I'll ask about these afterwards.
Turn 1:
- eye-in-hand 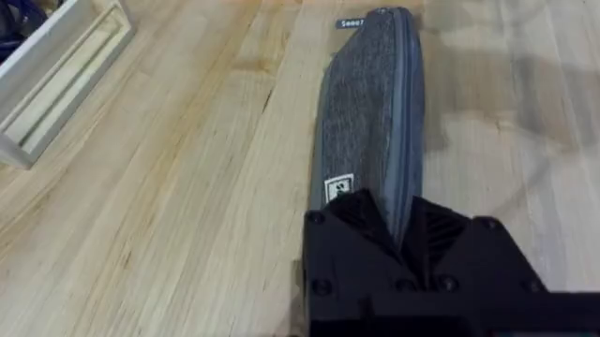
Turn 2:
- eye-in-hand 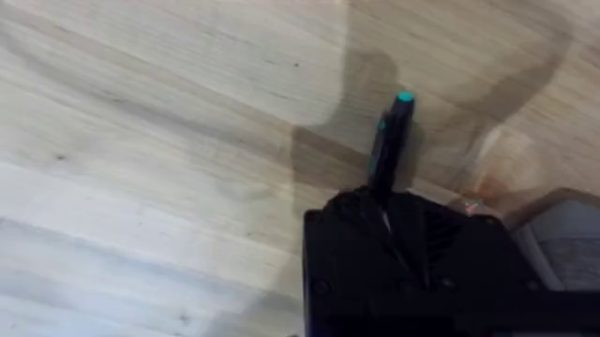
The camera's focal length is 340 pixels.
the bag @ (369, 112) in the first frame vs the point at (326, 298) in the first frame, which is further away The bag @ (369, 112) in the first frame is farther.
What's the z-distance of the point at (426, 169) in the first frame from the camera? Roughly 11.1 inches.
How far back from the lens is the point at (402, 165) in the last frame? Estimated at 7.8 inches.
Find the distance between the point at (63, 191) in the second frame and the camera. Estimated at 8.2 inches.
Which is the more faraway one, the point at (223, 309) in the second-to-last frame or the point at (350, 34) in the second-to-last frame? Probably the point at (350, 34) in the second-to-last frame.
